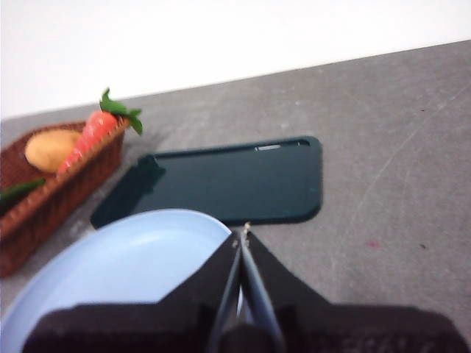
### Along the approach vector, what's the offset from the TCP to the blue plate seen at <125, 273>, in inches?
roughly 6.1 inches

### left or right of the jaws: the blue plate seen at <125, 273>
left

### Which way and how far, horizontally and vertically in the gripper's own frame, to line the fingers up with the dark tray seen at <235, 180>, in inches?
0.3 inches to the left, 3.1 inches down

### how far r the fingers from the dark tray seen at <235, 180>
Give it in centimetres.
roughly 27.6 centimetres

